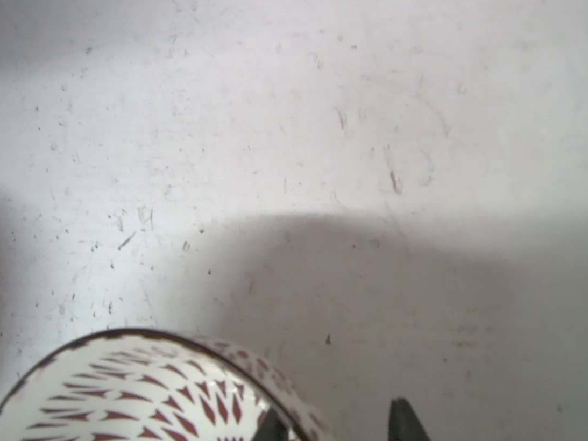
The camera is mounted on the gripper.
Weighing the point at 101,84 against the point at 274,284 for camera distance, the nearer is the point at 274,284.
In this image, the depth of the point at 521,267 is roughly 0.11 meters.
The point at 115,75 is at a depth of 0.18 meters.
The point at 367,227 sits 0.13 meters from the camera.
Measured in 3D, the distance from the point at 528,108 to the point at 155,20 is 0.17 meters.
The scene depth at the point at 155,20 is 0.18 meters.
The camera is separated from the point at 528,108 by 0.11 meters.
The real-world distance between the point at 101,84 and the point at 274,284 is approximately 0.13 meters.
